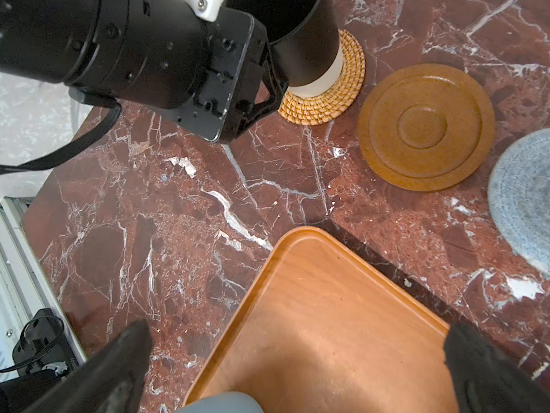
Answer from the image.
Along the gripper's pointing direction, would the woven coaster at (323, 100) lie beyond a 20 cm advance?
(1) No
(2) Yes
(2)
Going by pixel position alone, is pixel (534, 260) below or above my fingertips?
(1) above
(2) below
(1)
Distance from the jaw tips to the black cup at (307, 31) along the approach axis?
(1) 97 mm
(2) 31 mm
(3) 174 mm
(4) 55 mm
(3)
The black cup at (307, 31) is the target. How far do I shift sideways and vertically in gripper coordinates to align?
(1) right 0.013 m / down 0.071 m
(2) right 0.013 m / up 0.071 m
(2)
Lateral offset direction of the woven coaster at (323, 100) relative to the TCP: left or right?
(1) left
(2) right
(2)
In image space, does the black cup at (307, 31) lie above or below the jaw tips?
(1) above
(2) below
(1)
